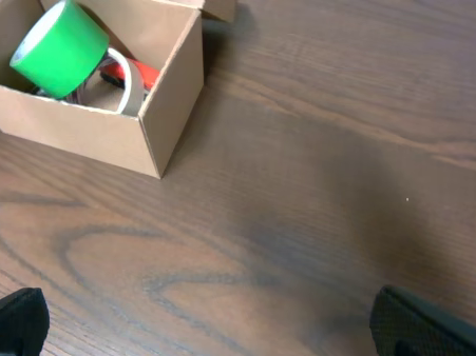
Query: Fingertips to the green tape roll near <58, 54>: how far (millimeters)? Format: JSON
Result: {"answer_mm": 302}
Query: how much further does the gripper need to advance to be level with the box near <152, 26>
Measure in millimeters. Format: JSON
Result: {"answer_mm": 324}
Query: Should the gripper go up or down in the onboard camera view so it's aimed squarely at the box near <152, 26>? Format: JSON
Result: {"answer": "up"}
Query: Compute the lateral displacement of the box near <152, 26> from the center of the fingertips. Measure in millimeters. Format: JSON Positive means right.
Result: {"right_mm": -59}
